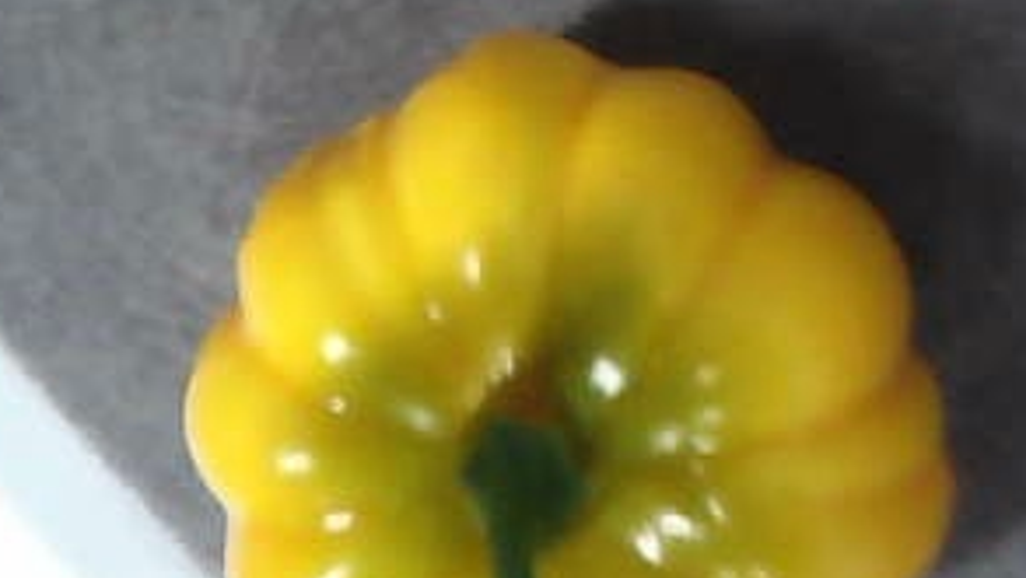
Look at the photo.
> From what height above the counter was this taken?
It's 197 mm up.
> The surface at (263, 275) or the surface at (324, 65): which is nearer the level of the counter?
The surface at (324, 65) is lower.
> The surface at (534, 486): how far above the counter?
It's 55 mm up.
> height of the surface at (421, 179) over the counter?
Its height is 46 mm.
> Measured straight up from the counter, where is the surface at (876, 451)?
It's 46 mm up.
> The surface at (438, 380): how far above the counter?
It's 51 mm up.
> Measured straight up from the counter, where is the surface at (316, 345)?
Its height is 50 mm.
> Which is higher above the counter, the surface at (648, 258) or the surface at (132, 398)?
The surface at (648, 258) is higher.
